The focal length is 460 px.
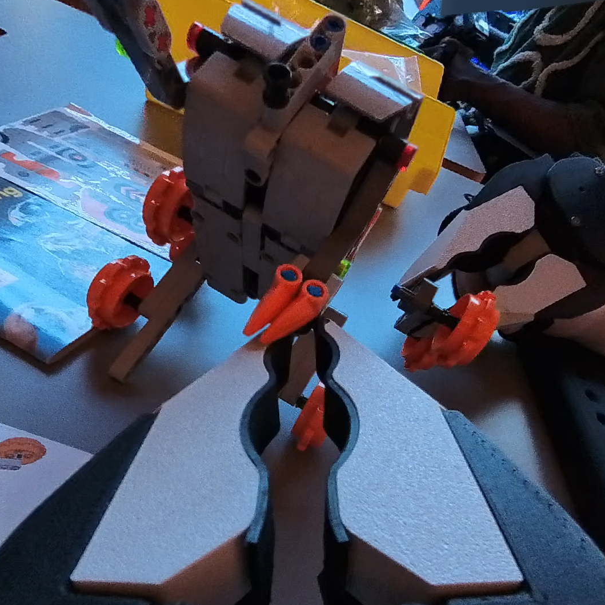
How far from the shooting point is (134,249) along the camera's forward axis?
0.940 ft

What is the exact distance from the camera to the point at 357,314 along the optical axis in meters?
0.32

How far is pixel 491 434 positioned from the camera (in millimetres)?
273

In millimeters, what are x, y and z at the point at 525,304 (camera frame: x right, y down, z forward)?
(116, 3, 240)

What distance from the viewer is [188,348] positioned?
242mm

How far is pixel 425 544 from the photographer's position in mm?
64

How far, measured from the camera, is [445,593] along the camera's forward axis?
2.28 inches

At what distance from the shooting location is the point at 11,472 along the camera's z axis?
0.16 metres

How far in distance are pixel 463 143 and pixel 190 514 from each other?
2.811ft

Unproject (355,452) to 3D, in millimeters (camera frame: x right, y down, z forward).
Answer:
(10, 28, 82)

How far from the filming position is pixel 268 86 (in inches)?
5.11

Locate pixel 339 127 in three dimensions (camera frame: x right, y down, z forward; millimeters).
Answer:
(11, -50, 143)

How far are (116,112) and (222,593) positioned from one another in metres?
0.44

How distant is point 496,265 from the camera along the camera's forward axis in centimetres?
28.8
